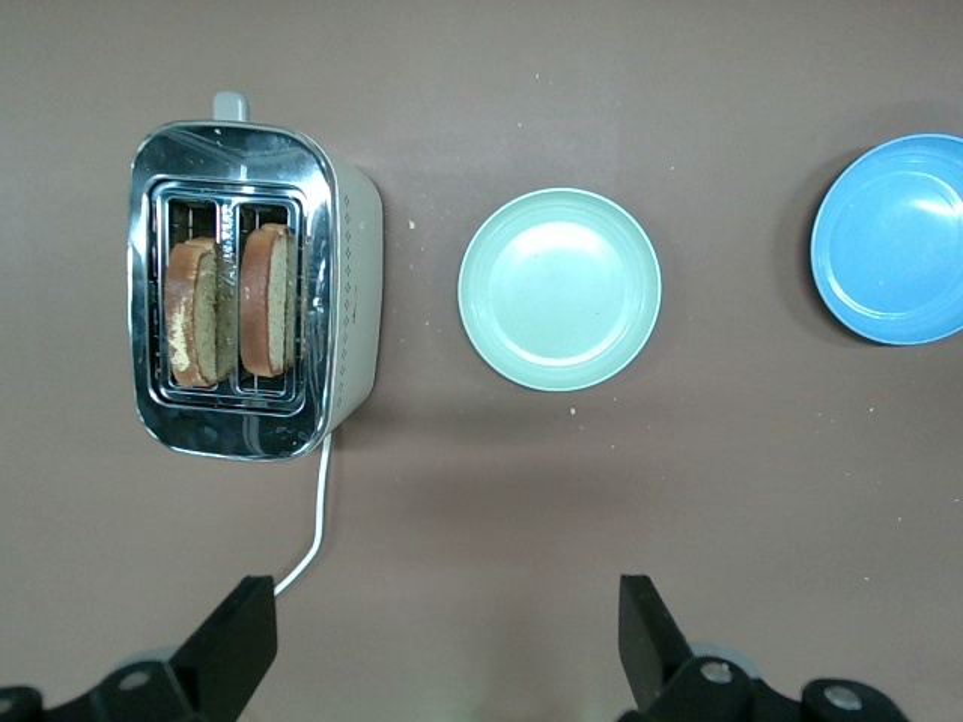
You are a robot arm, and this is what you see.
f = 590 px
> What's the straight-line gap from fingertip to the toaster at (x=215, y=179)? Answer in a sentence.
That's about 360 millimeters.
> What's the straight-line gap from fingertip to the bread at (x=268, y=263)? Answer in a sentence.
That's about 284 millimeters.
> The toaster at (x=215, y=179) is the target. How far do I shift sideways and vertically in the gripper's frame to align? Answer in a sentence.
Shift 181 millimeters to the left and 172 millimeters up.
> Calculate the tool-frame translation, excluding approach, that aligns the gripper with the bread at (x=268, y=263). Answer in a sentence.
The alignment correction needed for the bread at (x=268, y=263) in the tool frame is 132 millimeters to the left and 110 millimeters up.
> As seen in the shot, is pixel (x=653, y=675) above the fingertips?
No.
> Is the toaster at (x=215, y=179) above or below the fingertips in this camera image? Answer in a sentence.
In the camera image, the toaster at (x=215, y=179) is above the fingertips.
